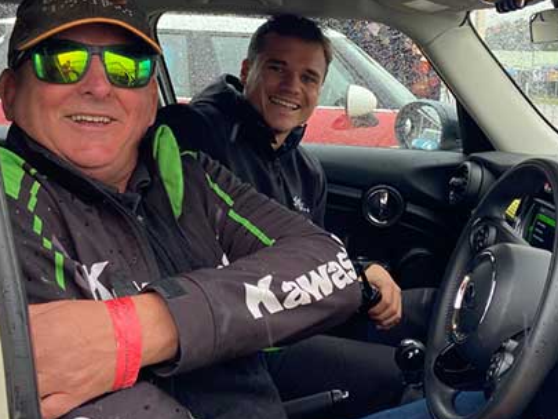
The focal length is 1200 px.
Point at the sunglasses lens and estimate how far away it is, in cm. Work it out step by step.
Position in the image: (61, 64)
Edge pixels: (33, 65), (88, 64)
Size in the image = √((88 − 33)² + (65 − 64)²) = 55 px
True size ≈ 6.0 cm
Distance from the camera = focal length × true size ÷ size in the image = 1200 × 6.0 ÷ 55 = 130.9 cm
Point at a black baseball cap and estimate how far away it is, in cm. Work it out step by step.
Position in the image: (76, 13)
Edge pixels: (15, 17), (141, 10)
Size in the image = √((141 − 15)² + (17 − 10)²) = 126 px
True size ≈ 13.7 cm
Distance from the camera = focal length × true size ÷ size in the image = 1200 × 13.7 ÷ 126 = 130.5 cm
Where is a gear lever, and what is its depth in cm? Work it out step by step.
Position in the image: (411, 361)
Edge pixels: (408, 338), (412, 385)
Size in the image = √((412 − 408)² + (385 − 338)²) = 47 px
True size ≈ 6.6 cm
Distance from the camera = focal length × true size ÷ size in the image = 1200 × 6.6 ÷ 47 = 168.5 cm
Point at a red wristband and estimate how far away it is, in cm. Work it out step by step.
Position in the image: (126, 341)
Edge pixels: (123, 298), (127, 386)
Size in the image = √((127 − 123)² + (386 − 298)²) = 88 px
True size ≈ 8.3 cm
Distance from the camera = focal length × true size ÷ size in the image = 1200 × 8.3 ÷ 88 = 113.2 cm
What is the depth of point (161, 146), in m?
1.412
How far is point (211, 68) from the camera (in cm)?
213.4
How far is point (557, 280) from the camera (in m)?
1.249
